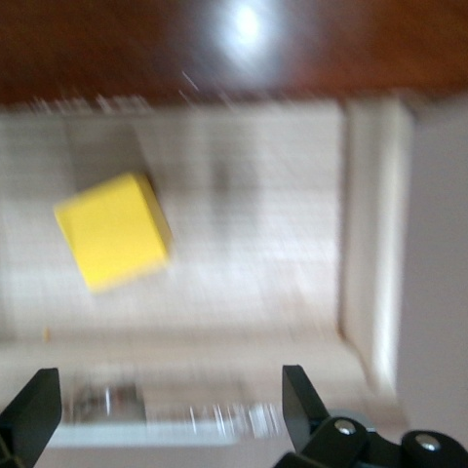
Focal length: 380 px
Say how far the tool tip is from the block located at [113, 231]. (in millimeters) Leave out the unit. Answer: 100
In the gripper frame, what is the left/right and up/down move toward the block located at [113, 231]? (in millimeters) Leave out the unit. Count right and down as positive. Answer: [-39, -54]
